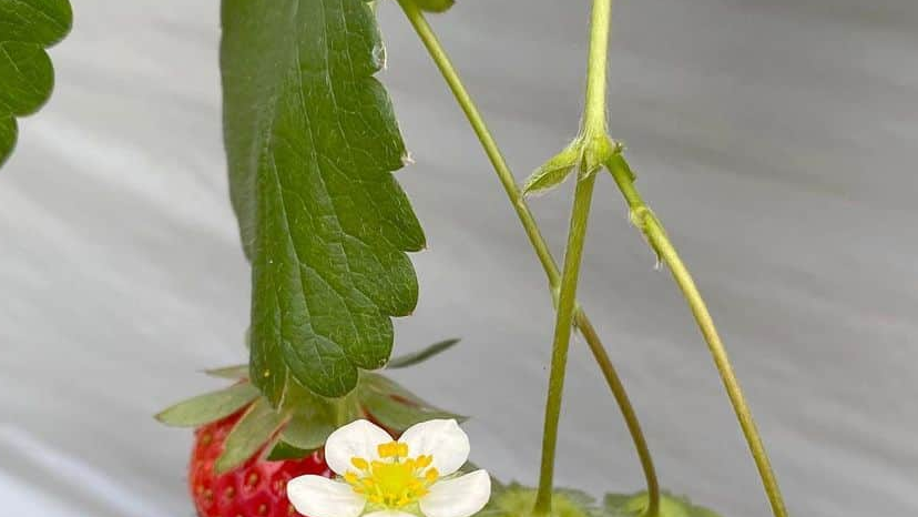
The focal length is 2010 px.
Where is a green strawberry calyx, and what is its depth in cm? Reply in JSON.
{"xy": [301, 411], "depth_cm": 27.9}
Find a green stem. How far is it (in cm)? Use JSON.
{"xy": [534, 237], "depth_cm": 24.9}
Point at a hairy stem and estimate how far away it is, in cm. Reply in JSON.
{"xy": [728, 381], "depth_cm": 23.4}
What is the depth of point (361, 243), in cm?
25.2
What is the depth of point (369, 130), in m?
0.25
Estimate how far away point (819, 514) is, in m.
0.36
